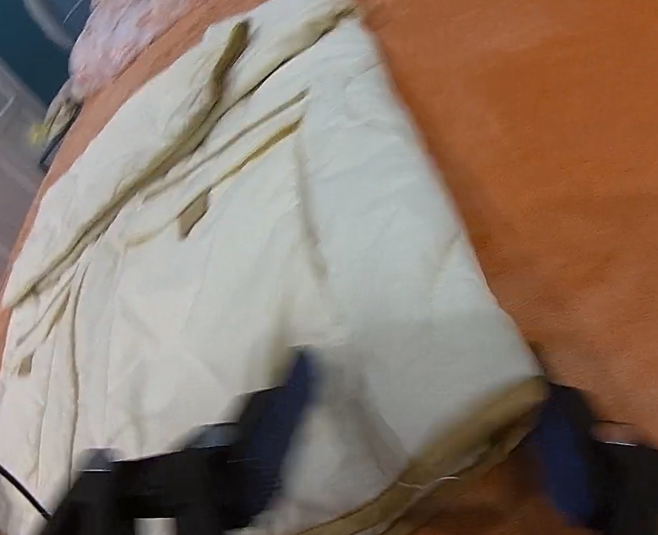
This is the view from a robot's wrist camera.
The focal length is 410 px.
**Question:** What's the range from the camera to the surface at x=642, y=286?
1: 6.4 in
2: 3.8 in
**Answer:** 2

**Question:** The surface at x=620, y=52 is how far from the surface at x=637, y=105?
1: 1.7 in
2: 0.5 in
3: 0.9 in
4: 0.3 in
**Answer:** 1

**Question:** At what distance from the camera does the surface at x=444, y=114 appear?
1: 15.1 in
2: 7.2 in
**Answer:** 2

**Question:** Between the surface at x=274, y=38 and the surface at x=637, y=105, what's closest to the camera?
1: the surface at x=637, y=105
2: the surface at x=274, y=38
**Answer:** 1

**Question:** camera to the surface at x=293, y=120 distance pls
1: 2.7 in
2: 4.8 in
3: 8.8 in
**Answer:** 3

